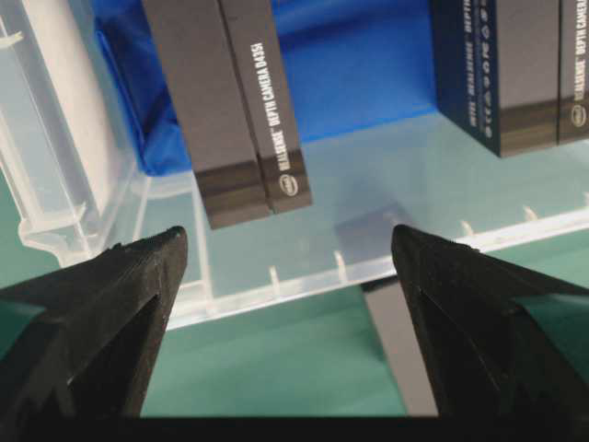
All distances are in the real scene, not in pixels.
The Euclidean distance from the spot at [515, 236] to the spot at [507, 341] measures 8 inches.
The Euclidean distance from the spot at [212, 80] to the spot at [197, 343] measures 10 inches.
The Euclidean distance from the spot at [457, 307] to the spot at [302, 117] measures 11 inches.
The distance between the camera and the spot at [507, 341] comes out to 4 inches.
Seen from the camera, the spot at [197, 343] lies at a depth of 18 inches.
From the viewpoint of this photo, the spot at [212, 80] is 11 inches away.
